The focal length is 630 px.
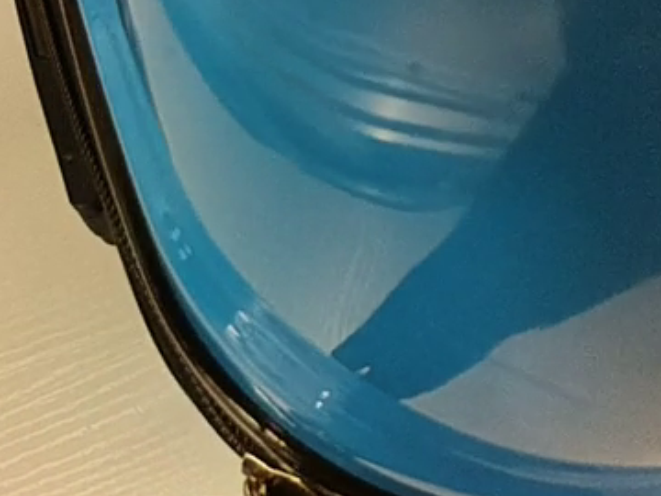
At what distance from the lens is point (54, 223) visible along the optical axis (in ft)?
0.772

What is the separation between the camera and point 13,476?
0.634ft

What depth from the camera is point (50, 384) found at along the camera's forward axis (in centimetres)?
20.8

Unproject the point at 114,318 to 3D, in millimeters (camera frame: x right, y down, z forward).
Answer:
(-78, 27, 220)

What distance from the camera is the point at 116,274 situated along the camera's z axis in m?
0.227

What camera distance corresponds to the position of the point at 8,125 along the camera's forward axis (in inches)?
10.02

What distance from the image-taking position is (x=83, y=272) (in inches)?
8.92

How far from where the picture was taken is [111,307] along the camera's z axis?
0.728 feet

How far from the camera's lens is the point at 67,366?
212 mm

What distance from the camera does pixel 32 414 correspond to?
0.668 ft
